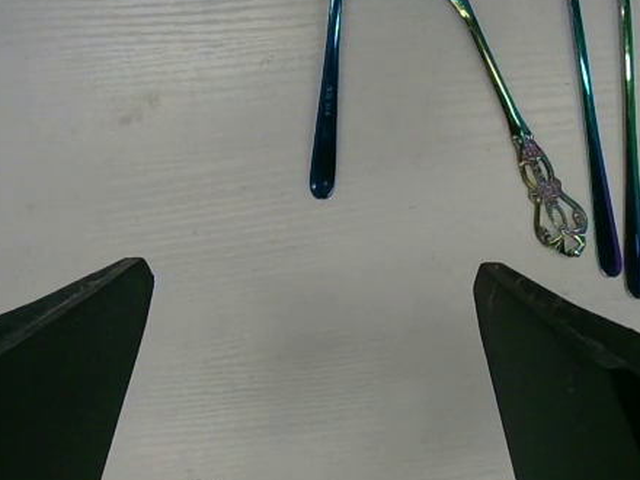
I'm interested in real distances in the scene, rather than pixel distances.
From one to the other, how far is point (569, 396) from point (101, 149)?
23.0 cm

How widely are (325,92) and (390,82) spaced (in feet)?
0.10

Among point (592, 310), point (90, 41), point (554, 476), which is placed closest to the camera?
point (554, 476)

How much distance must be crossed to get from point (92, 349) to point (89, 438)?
1.8cm

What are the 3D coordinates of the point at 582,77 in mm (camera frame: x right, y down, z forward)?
(123, -76, 258)

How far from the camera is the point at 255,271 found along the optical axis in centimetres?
27.1

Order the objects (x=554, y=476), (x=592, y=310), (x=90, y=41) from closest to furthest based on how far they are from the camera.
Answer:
(x=554, y=476) < (x=90, y=41) < (x=592, y=310)

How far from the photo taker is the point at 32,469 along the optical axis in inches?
3.79

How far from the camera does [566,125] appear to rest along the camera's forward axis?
0.862ft

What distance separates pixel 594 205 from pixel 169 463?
9.50 inches

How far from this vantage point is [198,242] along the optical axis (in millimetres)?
269

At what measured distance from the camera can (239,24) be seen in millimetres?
253

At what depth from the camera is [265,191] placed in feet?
0.87

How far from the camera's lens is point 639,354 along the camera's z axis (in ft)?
0.28

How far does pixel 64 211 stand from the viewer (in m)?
0.27

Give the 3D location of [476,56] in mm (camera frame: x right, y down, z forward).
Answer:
(73, -85, 257)

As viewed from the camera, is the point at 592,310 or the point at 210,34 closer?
the point at 210,34

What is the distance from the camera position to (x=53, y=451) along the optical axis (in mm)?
103

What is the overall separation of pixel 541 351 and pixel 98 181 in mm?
220

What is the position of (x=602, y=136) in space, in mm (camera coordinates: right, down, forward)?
(135, -49, 264)

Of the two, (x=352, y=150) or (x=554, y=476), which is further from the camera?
(x=352, y=150)

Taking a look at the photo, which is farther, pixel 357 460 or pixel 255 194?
pixel 357 460

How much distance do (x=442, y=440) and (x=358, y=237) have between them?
110 millimetres
